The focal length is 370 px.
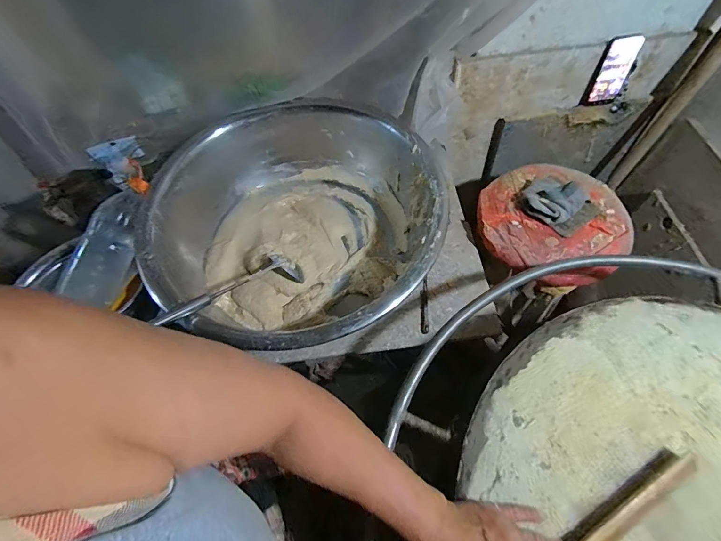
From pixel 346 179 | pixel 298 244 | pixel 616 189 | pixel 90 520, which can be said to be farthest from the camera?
pixel 616 189

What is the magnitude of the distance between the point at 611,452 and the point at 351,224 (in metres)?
0.661

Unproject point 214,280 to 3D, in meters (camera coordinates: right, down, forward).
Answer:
(-0.323, 0.021, 0.829)

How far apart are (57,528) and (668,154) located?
4.320ft

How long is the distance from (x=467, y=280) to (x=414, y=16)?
1.812ft

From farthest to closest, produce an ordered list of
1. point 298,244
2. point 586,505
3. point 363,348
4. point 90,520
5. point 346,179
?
point 346,179 → point 298,244 → point 363,348 → point 586,505 → point 90,520

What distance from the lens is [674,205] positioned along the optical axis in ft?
3.184

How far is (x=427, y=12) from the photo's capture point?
72.1cm

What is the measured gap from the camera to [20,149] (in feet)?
3.334

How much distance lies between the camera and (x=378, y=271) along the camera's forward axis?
2.679 feet

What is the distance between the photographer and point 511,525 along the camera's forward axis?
1.275 feet

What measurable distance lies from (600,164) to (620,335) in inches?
30.96

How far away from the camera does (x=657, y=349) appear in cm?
51.7

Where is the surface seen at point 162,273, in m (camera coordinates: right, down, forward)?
(-0.374, 0.006, 0.710)

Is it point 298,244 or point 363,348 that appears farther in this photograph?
point 298,244

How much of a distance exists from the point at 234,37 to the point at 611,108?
3.122 ft

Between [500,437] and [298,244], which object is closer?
[500,437]

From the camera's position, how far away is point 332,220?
0.914m

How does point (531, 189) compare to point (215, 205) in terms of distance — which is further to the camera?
point (215, 205)

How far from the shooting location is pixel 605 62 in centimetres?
83.9

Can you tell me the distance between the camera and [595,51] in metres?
0.840

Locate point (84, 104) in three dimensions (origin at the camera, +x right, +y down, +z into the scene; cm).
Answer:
(-69.7, -42.1, 94.9)

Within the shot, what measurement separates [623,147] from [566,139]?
0.636ft
